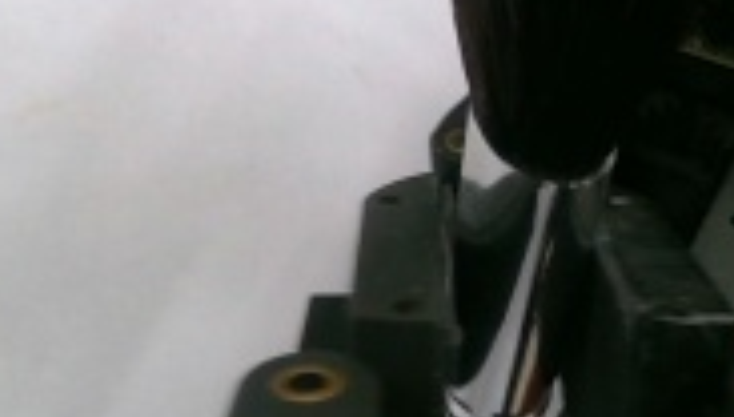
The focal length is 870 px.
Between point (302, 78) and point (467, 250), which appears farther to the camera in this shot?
point (302, 78)

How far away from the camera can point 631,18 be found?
70 mm

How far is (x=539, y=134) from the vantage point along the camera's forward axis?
0.078 meters

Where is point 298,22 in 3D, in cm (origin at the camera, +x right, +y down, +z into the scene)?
(-2.3, -6.5, 31.0)

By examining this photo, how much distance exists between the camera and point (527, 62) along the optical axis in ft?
0.242

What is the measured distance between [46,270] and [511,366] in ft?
0.474

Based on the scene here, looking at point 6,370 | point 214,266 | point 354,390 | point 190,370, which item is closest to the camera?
point 354,390

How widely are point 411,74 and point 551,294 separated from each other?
250 millimetres

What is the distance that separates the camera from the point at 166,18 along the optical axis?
27.2 centimetres

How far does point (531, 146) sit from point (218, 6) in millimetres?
227

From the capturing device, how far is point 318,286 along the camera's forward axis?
25.4 centimetres

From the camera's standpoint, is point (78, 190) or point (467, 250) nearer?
point (467, 250)

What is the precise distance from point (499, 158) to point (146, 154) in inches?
6.84

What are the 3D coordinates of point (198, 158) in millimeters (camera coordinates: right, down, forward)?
(-48, -14, 251)

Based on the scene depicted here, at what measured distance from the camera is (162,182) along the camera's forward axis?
0.239 metres

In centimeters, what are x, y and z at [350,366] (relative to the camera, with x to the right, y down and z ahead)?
(-0.1, 1.4, 7.7)

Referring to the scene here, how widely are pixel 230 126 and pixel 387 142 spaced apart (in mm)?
62

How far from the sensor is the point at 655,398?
0.253 ft

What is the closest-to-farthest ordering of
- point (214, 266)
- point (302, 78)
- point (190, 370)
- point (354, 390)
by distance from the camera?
point (354, 390)
point (190, 370)
point (214, 266)
point (302, 78)

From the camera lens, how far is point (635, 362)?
0.077 m

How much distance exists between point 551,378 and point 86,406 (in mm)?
132

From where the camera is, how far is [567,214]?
0.087 meters

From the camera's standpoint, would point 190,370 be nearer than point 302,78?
Yes
